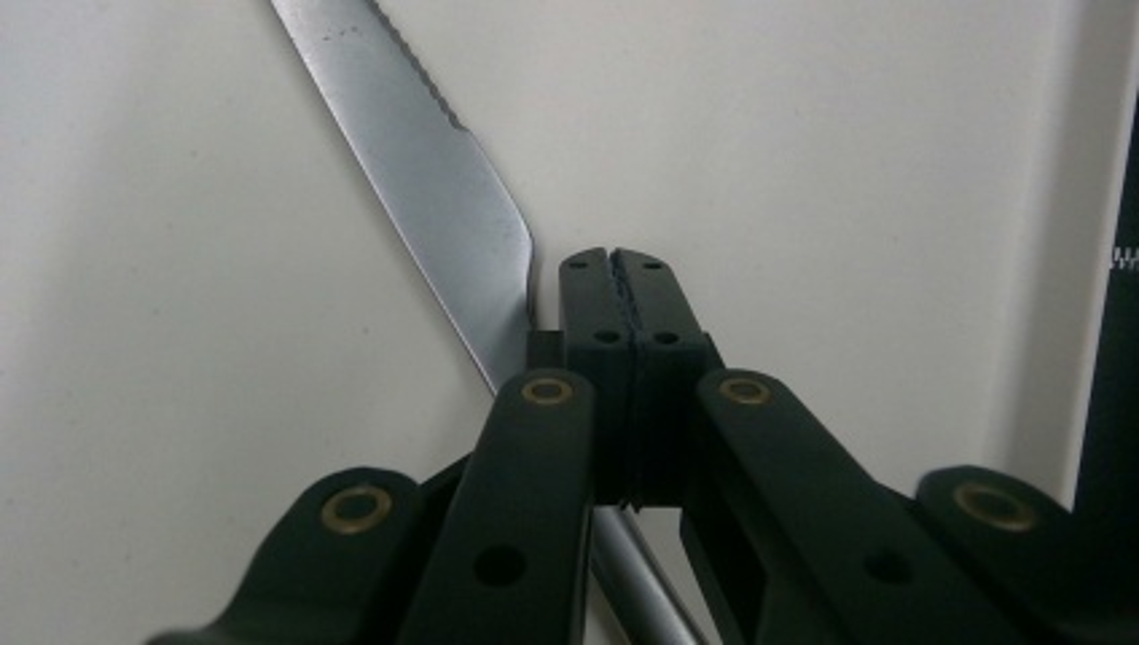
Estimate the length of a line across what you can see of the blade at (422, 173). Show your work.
True size ~ 2.1 cm
Opposite edges: (378, 200), (476, 143)
Size in the image = sqrt((476 - 378)**2 + (200 - 143)**2) = 113 px
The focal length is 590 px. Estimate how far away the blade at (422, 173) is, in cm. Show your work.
Distance from the camera = focal length * true size / size in the image = 590 * 2.1 / 113 = 11.0 cm
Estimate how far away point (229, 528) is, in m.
0.096
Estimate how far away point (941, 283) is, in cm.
12.4
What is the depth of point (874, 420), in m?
0.118
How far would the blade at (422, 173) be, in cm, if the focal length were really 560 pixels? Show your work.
Distance from the camera = focal length * true size / size in the image = 560 * 2.1 / 113 = 10.4 cm
